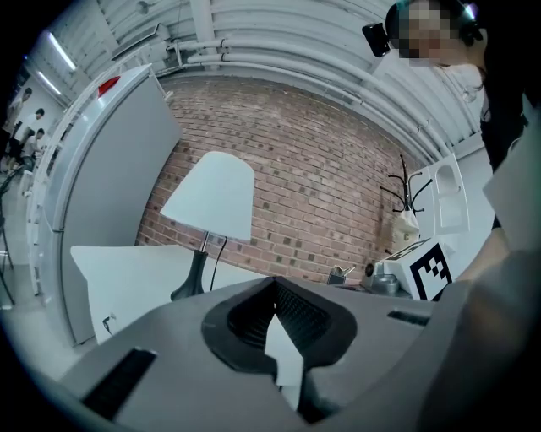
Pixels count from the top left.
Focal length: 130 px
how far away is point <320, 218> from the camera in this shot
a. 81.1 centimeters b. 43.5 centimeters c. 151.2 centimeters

a

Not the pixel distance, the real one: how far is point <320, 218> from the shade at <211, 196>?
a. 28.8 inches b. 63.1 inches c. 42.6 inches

a

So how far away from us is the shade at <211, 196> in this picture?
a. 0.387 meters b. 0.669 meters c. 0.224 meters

c

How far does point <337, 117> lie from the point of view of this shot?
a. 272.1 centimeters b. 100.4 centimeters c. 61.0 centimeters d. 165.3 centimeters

b

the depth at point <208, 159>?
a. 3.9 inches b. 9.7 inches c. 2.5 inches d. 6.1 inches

b

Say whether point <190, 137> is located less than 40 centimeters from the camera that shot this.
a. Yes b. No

b

